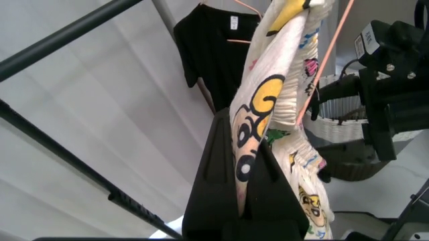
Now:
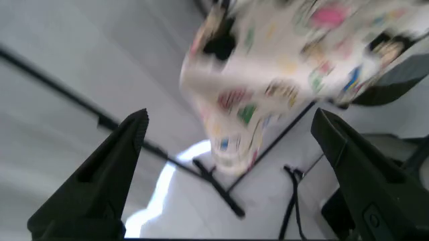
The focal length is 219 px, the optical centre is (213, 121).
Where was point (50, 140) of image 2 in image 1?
[51, 205]
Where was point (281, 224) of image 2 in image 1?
out of view
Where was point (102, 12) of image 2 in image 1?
[122, 97]
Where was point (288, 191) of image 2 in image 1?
out of view
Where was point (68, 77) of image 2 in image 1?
[82, 148]
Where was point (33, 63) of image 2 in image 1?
[56, 135]
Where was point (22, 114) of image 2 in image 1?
[32, 180]
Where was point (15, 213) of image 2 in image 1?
out of view
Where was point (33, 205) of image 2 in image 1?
out of view
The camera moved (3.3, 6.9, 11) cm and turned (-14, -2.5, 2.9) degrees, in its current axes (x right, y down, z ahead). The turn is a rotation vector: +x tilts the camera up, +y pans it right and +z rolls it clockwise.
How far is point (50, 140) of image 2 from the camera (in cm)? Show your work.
Match in image 1: (51, 205)
Lens distortion: small
With the camera's turn undone = (51, 205) rotated by (14, 2.5, -2.9) degrees = (77, 153)
Parallax in x = 77 - 50 = 27 px
Pixels from centre = 77 - 213 = -136 px
Depth = (focal length * move right - pixels from centre * move ahead) / parallax = (219 * 3.3 - (-136) * 11) / 27 = (722.7 - (-1496)) / 27 = 2218.7 / 27 = 82.2 cm
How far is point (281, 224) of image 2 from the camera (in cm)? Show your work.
Match in image 1: out of view, so can't triangulate
Depth ≈ 90.7 cm
